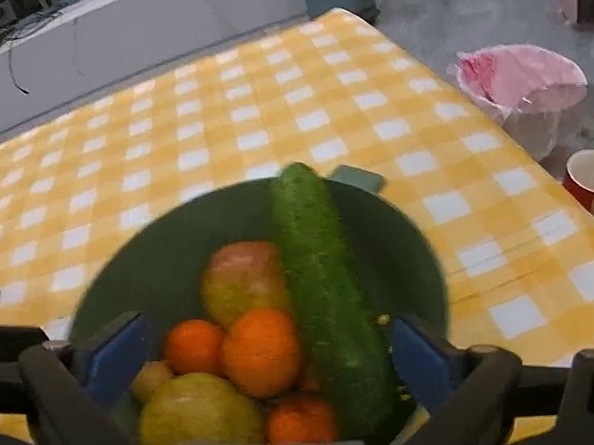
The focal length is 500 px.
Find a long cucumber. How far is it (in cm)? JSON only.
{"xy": [325, 288], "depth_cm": 22.8}
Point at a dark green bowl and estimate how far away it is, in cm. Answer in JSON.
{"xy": [172, 247], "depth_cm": 30.6}
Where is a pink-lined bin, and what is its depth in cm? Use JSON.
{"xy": [516, 75], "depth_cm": 83.8}
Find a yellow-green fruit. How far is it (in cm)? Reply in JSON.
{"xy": [199, 410], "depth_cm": 21.8}
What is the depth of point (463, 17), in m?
1.533
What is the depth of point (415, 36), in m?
1.496
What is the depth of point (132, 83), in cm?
177.7
